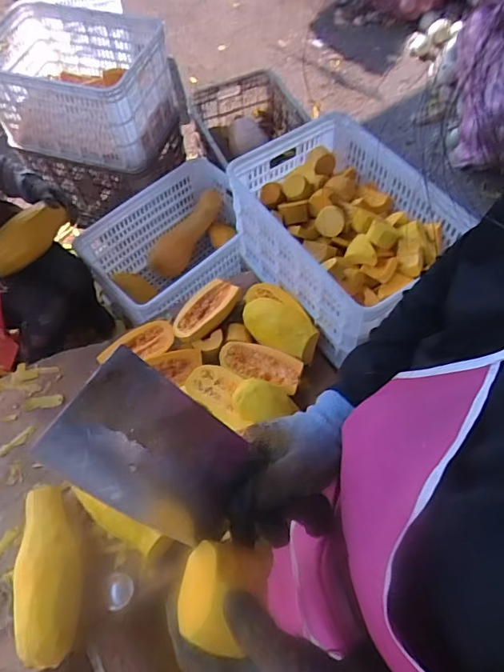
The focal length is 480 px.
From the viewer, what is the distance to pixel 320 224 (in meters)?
1.22

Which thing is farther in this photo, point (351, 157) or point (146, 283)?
point (146, 283)

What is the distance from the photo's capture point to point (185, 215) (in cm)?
174.8

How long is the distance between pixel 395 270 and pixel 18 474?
3.228ft

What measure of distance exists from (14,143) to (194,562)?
1.73 meters

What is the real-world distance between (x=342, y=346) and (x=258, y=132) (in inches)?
50.43

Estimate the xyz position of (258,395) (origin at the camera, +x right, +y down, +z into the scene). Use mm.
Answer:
(15, 133, 1080)

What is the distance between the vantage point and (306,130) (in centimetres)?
127.3

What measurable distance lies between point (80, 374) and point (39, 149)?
0.90 metres

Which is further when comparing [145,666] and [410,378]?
[145,666]

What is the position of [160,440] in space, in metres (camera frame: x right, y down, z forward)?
(-0.067, 0.077, 0.356)

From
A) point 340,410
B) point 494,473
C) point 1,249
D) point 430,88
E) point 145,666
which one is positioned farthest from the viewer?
point 430,88

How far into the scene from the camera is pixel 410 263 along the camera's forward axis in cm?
112.5

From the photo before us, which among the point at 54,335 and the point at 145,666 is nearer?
the point at 145,666

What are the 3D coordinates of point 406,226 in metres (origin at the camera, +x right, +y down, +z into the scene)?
(0.374, -0.264, 1.170)

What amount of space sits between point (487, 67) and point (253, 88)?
3.468ft

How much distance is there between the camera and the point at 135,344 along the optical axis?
121.2 cm

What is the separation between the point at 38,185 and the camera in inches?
51.10

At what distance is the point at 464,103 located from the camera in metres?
2.18

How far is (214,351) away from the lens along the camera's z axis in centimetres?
119.2

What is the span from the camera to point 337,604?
44.8cm

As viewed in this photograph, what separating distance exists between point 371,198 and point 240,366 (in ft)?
1.85

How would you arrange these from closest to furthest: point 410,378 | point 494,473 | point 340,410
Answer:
point 494,473 < point 410,378 < point 340,410
